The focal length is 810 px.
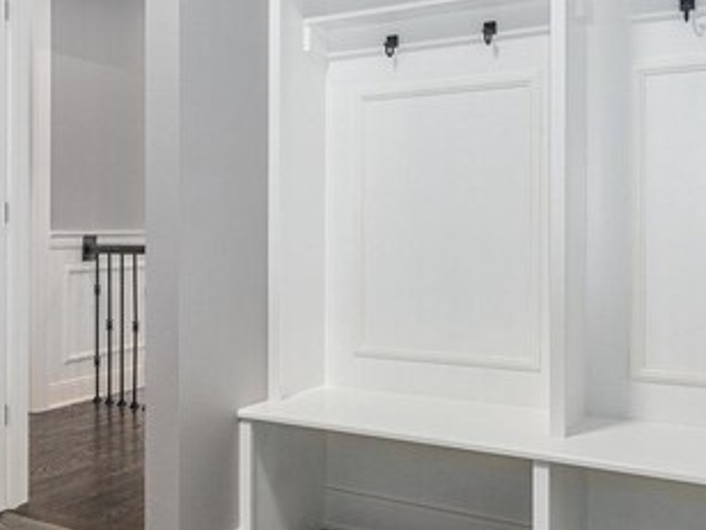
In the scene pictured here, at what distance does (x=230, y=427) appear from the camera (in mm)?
2551

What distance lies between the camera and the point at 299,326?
2.78 metres

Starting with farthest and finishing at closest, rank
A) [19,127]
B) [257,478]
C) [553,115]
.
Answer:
[19,127] → [257,478] → [553,115]

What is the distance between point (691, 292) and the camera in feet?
7.65

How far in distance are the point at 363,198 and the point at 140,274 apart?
304 cm

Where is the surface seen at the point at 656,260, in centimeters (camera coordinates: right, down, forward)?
(88, -2, 237)

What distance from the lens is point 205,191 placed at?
2397mm

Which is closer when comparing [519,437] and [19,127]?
[519,437]

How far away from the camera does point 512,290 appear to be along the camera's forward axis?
2.59 meters

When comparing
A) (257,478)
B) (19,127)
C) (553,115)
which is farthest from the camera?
(19,127)

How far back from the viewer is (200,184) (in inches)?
93.6

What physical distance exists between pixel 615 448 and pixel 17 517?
2.19m

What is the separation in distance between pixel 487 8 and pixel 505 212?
65 cm

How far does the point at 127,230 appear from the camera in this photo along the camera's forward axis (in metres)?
5.44

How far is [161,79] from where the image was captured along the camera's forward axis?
2.31m

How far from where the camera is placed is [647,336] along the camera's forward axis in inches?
94.2

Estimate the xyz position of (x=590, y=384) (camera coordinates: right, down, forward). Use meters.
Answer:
(0.71, 0.35, 2.47)

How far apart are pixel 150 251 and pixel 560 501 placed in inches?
52.4

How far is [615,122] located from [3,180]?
219 centimetres

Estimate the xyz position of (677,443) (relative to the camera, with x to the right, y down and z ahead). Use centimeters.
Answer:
(85, 46, 218)

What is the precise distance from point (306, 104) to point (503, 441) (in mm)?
1295

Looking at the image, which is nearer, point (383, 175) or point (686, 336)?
point (686, 336)
